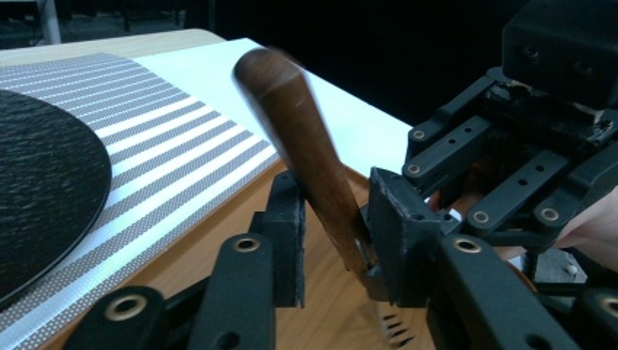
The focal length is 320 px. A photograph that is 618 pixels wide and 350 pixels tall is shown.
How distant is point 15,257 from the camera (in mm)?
167

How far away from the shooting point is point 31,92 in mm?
290

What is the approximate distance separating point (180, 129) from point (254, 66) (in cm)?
27.9

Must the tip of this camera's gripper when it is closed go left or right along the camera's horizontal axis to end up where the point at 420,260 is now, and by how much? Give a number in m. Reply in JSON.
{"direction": "right", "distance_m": 0.018}

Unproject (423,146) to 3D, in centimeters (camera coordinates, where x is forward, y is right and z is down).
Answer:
(15.6, 5.6, -1.4)

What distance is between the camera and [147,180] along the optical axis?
25.5 centimetres

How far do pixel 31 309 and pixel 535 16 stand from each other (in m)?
0.279

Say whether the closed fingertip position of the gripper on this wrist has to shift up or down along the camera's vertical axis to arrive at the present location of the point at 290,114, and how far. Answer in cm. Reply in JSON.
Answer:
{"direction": "up", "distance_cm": 2.1}

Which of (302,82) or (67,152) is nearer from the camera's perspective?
(302,82)

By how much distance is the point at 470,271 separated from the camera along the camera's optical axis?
0.062m

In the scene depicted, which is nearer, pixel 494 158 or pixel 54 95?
pixel 494 158

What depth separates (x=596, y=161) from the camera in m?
0.123

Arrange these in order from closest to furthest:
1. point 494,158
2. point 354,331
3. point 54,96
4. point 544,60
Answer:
1. point 544,60
2. point 494,158
3. point 354,331
4. point 54,96

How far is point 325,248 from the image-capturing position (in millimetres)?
255

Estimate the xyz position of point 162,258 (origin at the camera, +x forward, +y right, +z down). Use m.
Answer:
(0.199, -0.093, 0.053)

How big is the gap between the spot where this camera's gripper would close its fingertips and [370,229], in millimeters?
25

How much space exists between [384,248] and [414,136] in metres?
0.073

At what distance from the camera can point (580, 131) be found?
5.08 inches

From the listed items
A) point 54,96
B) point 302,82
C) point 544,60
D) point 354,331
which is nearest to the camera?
point 302,82

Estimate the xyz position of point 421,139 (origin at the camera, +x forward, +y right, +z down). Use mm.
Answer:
(154, 55, -18)

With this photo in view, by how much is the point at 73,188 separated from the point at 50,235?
38 millimetres

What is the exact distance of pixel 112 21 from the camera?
2083 mm

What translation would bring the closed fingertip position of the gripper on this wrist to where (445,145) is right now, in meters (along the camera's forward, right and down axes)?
(0.037, 0.055, -0.022)

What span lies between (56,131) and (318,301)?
232 millimetres

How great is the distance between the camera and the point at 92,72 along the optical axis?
1.123 feet

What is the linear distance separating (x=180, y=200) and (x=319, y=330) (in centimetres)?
14.3
